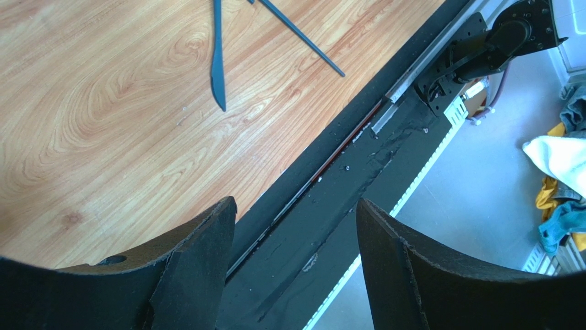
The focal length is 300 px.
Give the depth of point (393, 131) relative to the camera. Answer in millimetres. 424
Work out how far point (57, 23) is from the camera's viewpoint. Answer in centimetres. 25.4
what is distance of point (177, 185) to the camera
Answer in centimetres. 30.2
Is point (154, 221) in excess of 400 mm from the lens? no
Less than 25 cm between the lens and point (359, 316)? no
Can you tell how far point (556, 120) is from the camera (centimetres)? 61.7
